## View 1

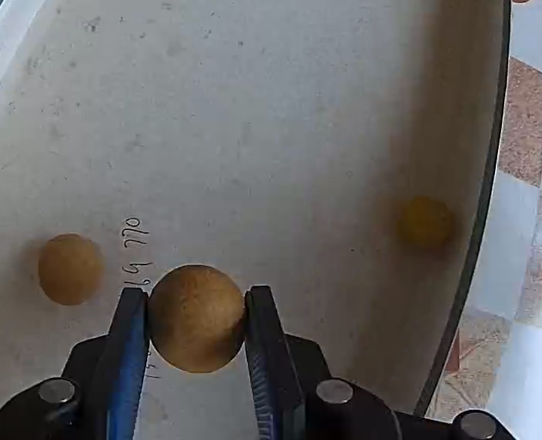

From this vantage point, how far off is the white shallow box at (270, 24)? Approx. 7.9 inches.
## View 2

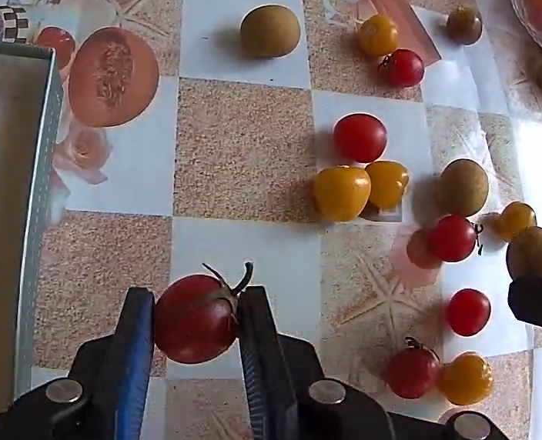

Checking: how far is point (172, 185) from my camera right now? Approx. 7.8 inches.
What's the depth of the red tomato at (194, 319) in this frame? Approx. 4.4 inches.
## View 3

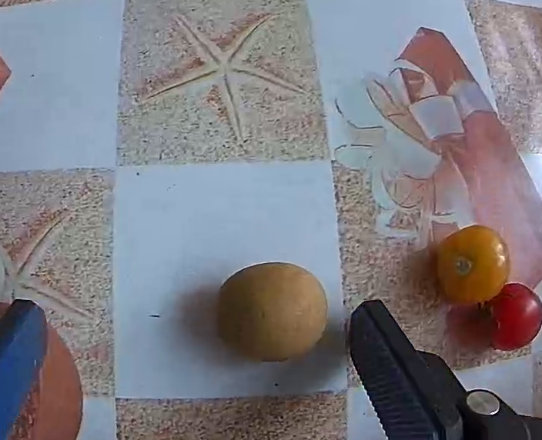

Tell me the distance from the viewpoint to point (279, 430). Approx. 4.9 inches.
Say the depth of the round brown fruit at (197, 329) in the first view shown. Approx. 4.1 inches.
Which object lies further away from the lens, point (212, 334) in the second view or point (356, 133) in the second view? Point (356, 133) in the second view.
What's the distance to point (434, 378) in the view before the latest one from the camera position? Approx. 7.5 inches.
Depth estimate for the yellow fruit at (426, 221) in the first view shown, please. Approx. 7.3 inches.
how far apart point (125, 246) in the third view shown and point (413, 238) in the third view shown Approx. 3.3 inches.
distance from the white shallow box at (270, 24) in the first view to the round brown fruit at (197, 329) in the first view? Approx. 5.9 inches.
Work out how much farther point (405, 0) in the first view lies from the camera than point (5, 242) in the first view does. Approx. 1.6 inches.
